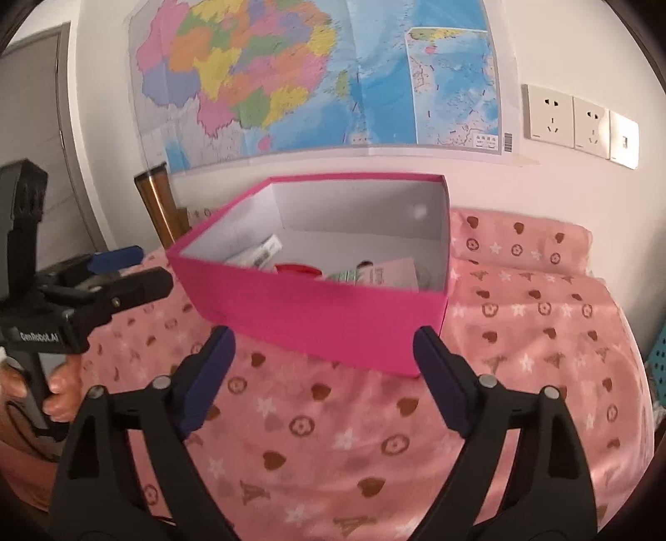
Looking through the camera, pixel 385,158 is about 36.9 cm away.
For pixel 276,85 versus pixel 538,190, closer to the camera is pixel 538,190.
For pixel 373,121 versus pixel 411,90, the deeper object is pixel 373,121.
Pixel 179,186 sits 61.0 cm from the camera.
Relative to the camera, pixel 436,80 sits at a depth of 26.8 cm.
From pixel 179,186 to pixel 436,80 it is 65.7 cm.
